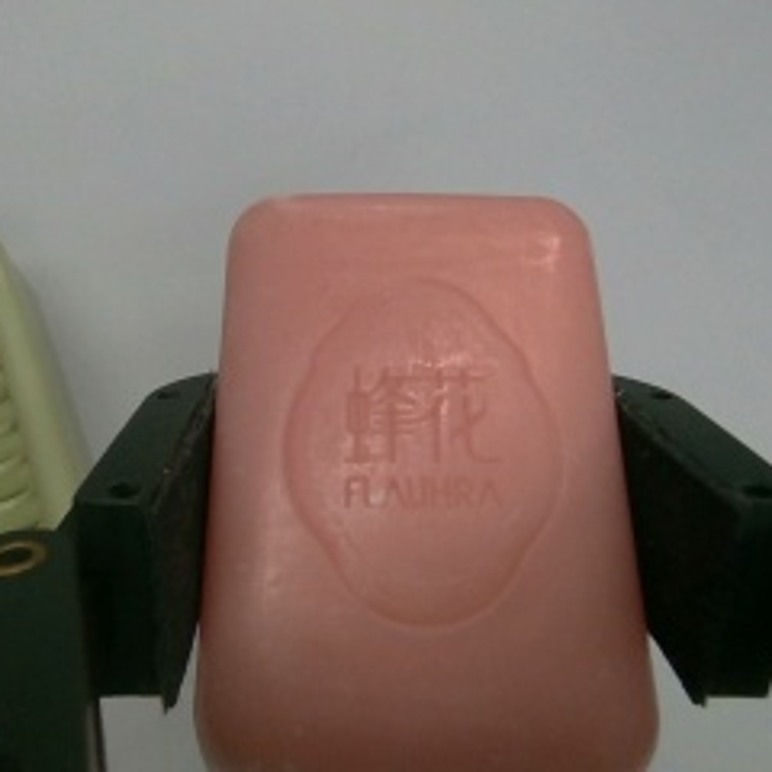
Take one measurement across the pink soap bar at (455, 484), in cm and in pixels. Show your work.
Real size ≈ 4.8 cm
Edge pixels: (213, 484), (622, 484)
Size in the image = 622 − 213 = 409 px
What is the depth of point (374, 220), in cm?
8.9
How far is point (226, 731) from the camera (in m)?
0.07
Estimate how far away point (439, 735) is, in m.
0.07
